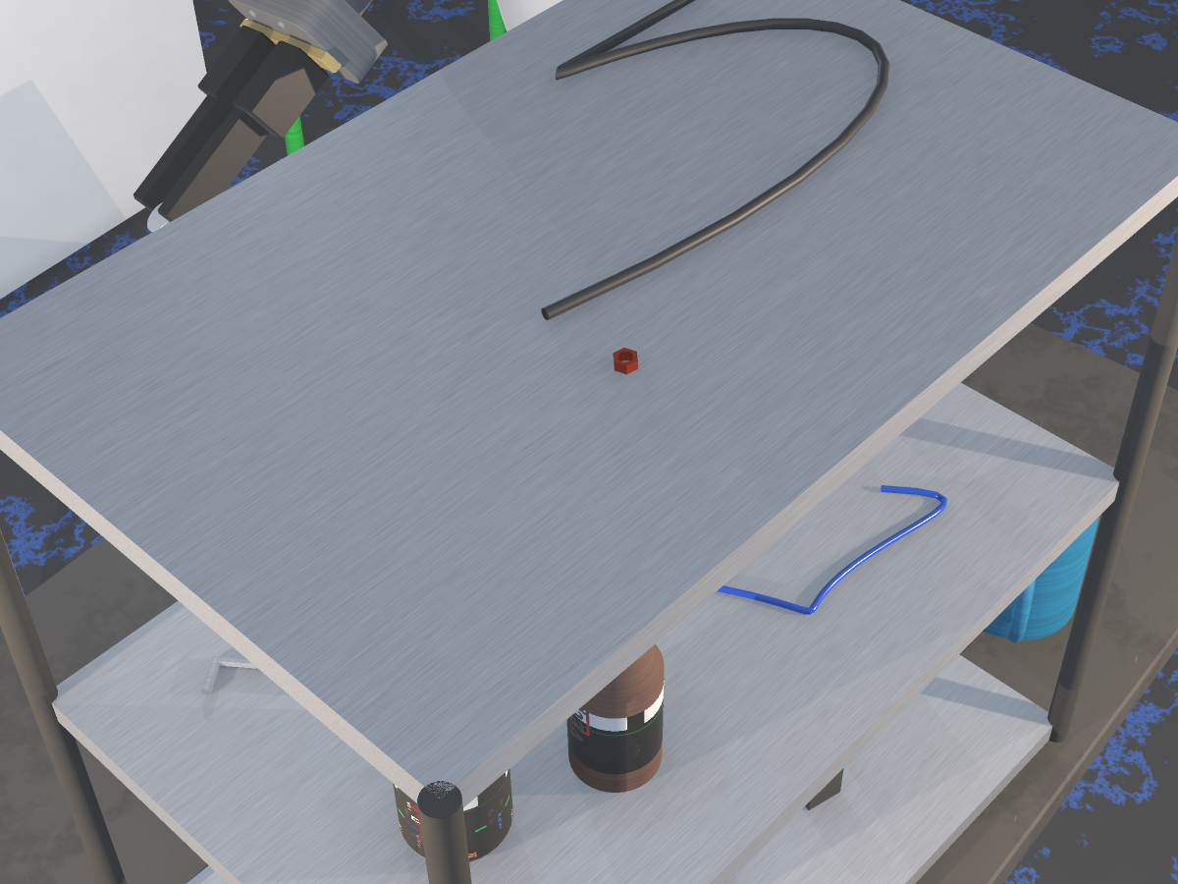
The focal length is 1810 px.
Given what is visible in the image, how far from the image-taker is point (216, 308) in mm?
768

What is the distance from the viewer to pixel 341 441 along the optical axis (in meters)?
0.710

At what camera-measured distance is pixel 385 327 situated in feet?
2.487

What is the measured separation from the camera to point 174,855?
3.649ft

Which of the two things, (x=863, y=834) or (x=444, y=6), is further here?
(x=444, y=6)

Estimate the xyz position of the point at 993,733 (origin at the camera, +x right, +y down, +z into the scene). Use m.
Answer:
(0.257, 0.184, 1.150)

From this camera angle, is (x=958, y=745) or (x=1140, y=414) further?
(x=958, y=745)

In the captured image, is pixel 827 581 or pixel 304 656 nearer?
pixel 304 656

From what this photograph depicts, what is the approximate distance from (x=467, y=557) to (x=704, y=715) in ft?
0.855

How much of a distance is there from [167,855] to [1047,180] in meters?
0.663

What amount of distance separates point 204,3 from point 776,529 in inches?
117.71

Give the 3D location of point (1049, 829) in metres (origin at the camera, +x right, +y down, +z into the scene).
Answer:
(0.537, 0.451, 2.111)

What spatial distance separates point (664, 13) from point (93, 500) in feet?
1.322

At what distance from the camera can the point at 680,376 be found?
734 millimetres

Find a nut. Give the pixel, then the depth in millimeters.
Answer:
[625,356], 740 millimeters

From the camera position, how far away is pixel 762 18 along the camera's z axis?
924mm

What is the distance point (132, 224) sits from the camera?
2953mm

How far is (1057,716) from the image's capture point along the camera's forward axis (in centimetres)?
114.4
